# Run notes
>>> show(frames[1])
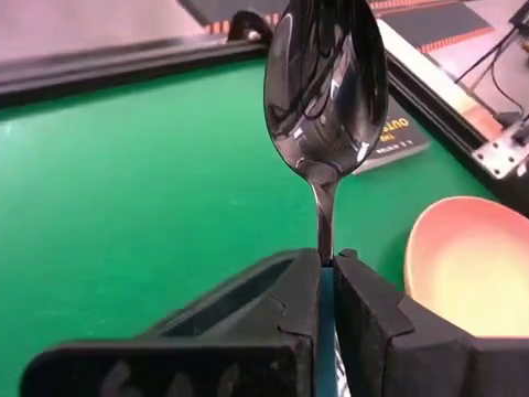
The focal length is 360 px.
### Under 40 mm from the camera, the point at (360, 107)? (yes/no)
no

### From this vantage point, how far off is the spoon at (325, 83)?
106 mm

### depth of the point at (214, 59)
464 mm

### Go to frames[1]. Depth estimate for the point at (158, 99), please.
406 mm

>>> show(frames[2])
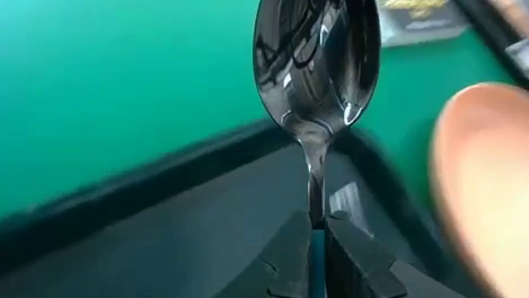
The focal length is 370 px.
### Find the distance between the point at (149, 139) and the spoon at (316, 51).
162 mm

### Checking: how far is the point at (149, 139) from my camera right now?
242 mm

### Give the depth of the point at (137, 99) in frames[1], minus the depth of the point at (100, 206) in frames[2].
202 mm

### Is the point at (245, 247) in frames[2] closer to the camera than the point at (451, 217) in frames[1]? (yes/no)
yes

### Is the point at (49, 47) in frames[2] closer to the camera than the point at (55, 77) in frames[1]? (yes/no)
yes

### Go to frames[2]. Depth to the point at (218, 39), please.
302 mm

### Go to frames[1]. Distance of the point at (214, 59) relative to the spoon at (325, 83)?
394 mm

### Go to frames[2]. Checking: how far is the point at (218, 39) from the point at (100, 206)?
168 mm

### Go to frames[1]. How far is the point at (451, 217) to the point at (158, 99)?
354 mm

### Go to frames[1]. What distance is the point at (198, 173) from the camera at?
360 mm

